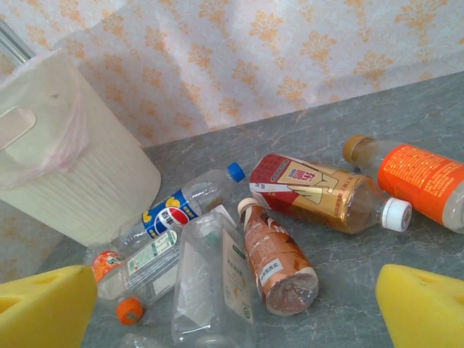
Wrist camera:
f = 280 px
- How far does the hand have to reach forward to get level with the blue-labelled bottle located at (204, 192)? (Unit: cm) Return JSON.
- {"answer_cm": 31}
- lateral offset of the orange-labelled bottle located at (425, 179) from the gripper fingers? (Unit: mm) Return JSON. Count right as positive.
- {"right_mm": 173}
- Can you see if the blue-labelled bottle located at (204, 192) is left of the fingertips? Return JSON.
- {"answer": true}
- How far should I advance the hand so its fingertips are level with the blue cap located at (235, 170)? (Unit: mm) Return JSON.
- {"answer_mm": 327}
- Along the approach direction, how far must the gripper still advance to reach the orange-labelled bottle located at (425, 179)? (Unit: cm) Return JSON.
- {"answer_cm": 16}
